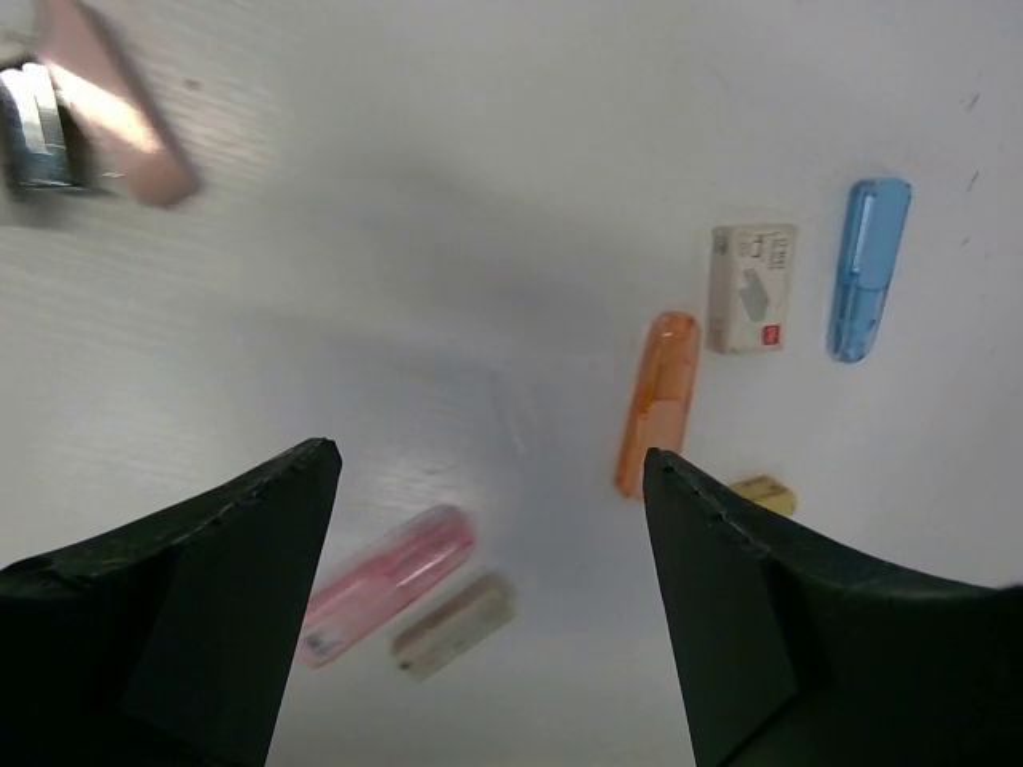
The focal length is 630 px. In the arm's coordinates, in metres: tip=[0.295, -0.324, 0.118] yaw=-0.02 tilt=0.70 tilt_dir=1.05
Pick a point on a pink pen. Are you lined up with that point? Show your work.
Pink pen: pixel (427, 547)
Spot straight below the gripper: (399, 363)
Offset right in the picture ~ 0.008 m
Offset up in the picture ~ -0.079 m
Picture right, in the arm's axes = (cos(yaw), sin(yaw)) = (cos(-0.02), sin(-0.02)) = (1.000, -0.020)
Picture up, in the arm's axes = (-sin(yaw), cos(yaw)) = (0.020, 1.000)
Move = offset right * picture right + offset up * picture up = 0.008 * (1.000, -0.020) + (-0.079) * (0.020, 1.000) = (0.006, -0.079) m
New position = tip + move = (0.295, -0.324) + (0.006, -0.079) = (0.301, -0.403) m
Length of the move = sqrt(0.006**2 + (-0.079)**2) = 0.079 m
Lined up (within 0.02 m)? 0.079 >= 0.02, so no
